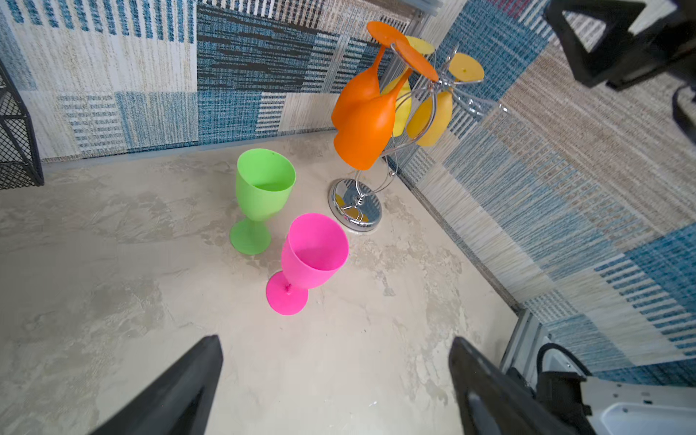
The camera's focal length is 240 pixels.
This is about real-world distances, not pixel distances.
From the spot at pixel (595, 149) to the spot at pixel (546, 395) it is 46.1 cm.
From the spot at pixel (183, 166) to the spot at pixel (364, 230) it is 41.1 cm.
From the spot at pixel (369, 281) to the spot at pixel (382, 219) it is 18.3 cm.
